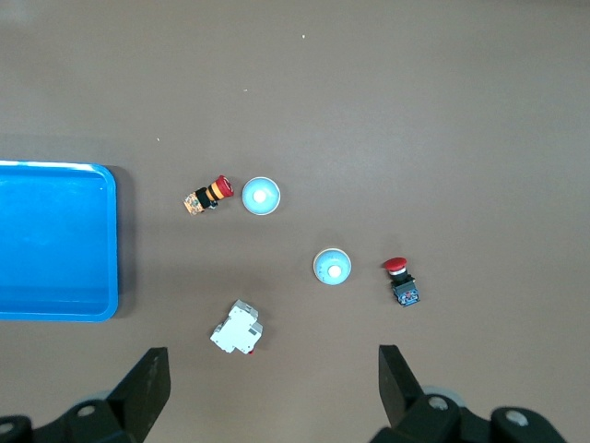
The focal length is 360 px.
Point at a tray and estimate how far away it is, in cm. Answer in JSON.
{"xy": [58, 207], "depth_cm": 59.9}
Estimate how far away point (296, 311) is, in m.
0.634
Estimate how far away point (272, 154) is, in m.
0.602
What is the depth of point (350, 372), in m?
0.648
